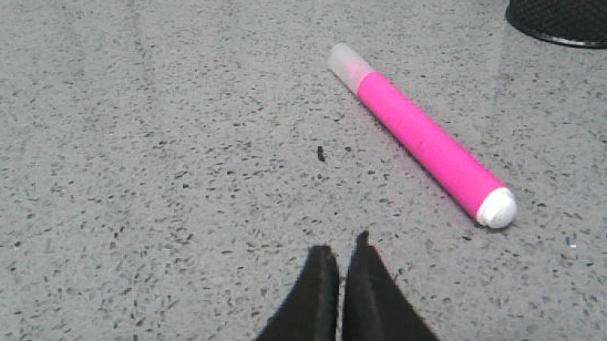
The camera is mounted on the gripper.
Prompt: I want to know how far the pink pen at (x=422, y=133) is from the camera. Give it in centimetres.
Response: Approx. 21.5 cm.

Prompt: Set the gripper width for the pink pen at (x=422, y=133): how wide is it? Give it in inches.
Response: Approx. 0.6 in.

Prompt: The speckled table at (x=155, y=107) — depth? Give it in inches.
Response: Approx. 10.2 in.

